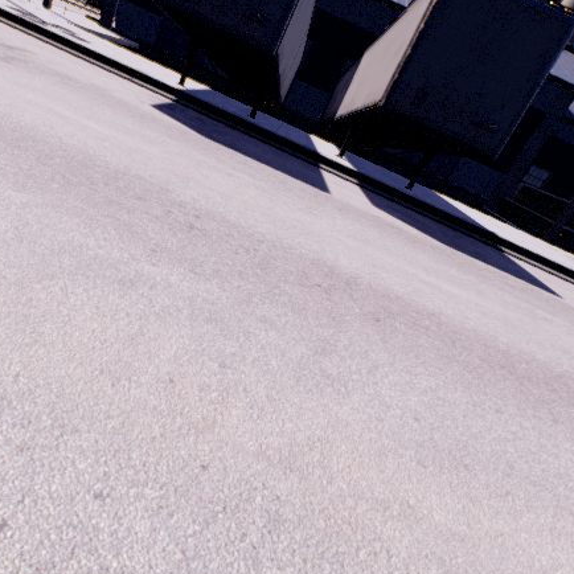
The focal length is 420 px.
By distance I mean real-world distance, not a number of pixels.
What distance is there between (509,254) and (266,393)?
1074 cm

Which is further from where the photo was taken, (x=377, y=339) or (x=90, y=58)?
(x=90, y=58)

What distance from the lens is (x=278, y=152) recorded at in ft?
32.2

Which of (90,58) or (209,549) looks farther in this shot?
(90,58)

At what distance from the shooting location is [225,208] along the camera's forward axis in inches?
176

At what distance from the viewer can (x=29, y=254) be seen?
2.21 m

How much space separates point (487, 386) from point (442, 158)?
23167 millimetres

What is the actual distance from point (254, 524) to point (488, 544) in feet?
3.79

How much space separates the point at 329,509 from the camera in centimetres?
181

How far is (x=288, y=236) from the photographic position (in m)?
4.63

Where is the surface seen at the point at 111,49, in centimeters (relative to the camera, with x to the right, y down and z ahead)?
(-548, -743, 1207)

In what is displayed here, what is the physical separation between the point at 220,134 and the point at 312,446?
7765 mm

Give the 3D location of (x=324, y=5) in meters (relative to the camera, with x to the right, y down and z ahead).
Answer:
(1.89, -14.42, 20.86)

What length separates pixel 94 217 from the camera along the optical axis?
115 inches

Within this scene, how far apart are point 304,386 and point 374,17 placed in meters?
23.9

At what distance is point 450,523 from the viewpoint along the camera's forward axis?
209 cm

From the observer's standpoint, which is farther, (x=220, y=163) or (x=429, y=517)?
(x=220, y=163)

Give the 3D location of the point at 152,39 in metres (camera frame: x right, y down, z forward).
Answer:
(-7.41, -13.70, 21.50)

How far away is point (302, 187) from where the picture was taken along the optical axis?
7393 millimetres

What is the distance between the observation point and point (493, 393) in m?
3.54

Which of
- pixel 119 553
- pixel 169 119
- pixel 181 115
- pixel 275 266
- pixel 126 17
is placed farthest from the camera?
pixel 126 17

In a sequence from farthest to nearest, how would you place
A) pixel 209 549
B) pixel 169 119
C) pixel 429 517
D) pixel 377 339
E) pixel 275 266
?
pixel 169 119, pixel 275 266, pixel 377 339, pixel 429 517, pixel 209 549

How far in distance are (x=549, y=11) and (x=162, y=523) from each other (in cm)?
1034
